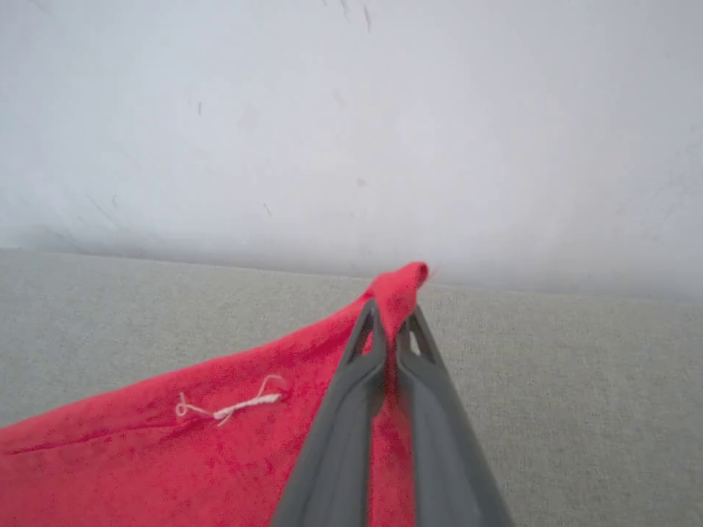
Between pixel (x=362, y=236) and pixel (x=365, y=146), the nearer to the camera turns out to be pixel (x=365, y=146).
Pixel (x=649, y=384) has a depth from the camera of 0.252 m.
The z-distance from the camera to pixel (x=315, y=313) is 0.337 m.
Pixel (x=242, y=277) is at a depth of 0.390 m.
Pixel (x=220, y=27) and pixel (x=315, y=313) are 0.258 m apart.
